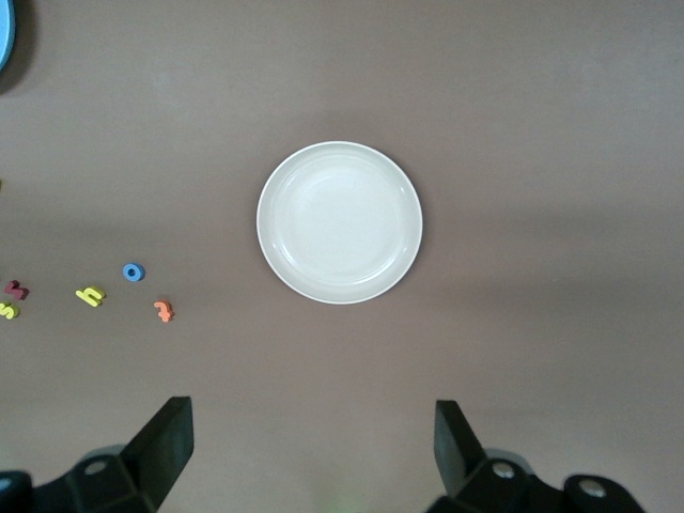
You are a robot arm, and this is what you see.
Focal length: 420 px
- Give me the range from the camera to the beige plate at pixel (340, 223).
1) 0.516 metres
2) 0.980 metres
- 1
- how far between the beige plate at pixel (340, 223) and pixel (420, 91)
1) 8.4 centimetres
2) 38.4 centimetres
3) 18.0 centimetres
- 3
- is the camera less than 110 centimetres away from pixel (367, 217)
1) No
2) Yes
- 2
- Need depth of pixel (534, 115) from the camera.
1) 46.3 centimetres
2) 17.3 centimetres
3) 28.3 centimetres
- 1
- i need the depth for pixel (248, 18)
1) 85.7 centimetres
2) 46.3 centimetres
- 2
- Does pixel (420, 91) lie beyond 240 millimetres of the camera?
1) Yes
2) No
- 1
